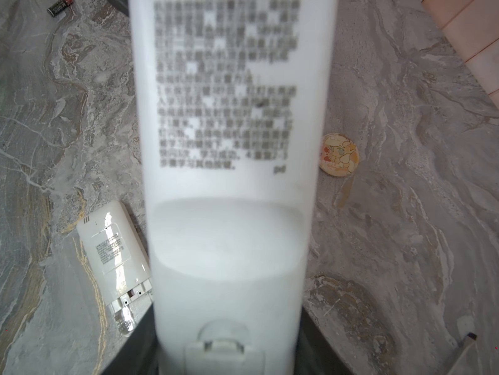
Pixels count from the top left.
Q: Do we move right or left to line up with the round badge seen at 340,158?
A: Relative to the end effector, the round badge seen at 340,158 falls on the right.
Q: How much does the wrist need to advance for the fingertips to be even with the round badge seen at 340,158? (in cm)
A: Along the gripper's pointing direction, the round badge seen at 340,158 lies ahead of the fingertips by 19.7 cm.
